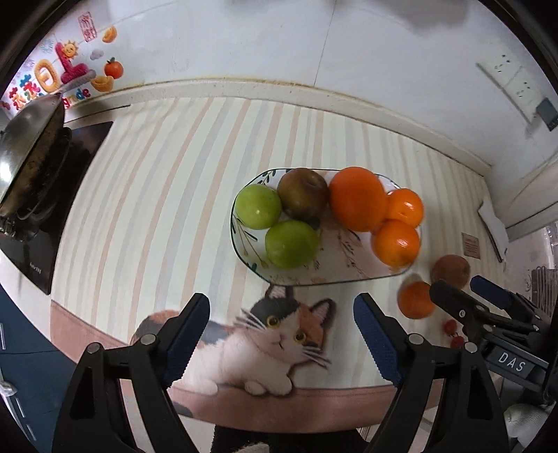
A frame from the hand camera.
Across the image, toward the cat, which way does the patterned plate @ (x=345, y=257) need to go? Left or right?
left
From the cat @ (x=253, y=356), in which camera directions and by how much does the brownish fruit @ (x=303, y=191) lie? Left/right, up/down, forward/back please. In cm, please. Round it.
6 to the right; 20 up; 0 forward
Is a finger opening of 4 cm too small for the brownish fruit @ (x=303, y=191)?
yes
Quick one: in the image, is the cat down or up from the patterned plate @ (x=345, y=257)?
down
